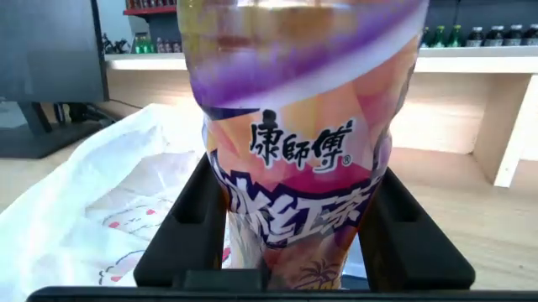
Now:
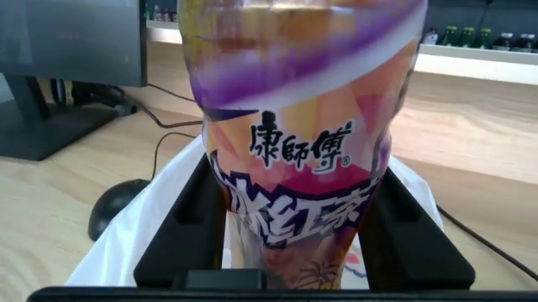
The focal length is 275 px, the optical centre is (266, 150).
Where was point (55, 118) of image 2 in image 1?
[55, 132]
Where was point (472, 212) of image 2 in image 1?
hidden
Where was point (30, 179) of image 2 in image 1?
[29, 169]
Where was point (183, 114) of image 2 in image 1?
hidden
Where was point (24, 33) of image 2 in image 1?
[27, 73]
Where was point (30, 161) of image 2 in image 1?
[33, 159]
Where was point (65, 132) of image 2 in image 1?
[59, 139]
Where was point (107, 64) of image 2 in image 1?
[78, 87]
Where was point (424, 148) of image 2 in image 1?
hidden
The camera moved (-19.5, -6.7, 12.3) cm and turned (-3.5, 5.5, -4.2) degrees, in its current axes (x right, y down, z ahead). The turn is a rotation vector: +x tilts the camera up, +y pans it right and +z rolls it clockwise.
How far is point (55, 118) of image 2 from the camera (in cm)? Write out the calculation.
Same point in image 1: (55, 132)
Lens distortion: small
Corrected for the turn = (55, 132) rotated by (3.5, -5.5, 4.2) degrees = (10, 95)
Shift in x = 10 - 55 = -45 px
Pixels from centre = 10 - 266 = -256 px
Depth = (focal length · move right - pixels from centre · move ahead) / shift = (275 · (-19.5) - (-256) · 12.3) / (-45) = (-5362.5 - (-3148.8)) / (-45) = -2213.7 / (-45) = 49.2 cm
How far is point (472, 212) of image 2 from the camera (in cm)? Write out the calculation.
Same point in image 1: hidden, so can't triangulate
Depth ≈ 33.2 cm
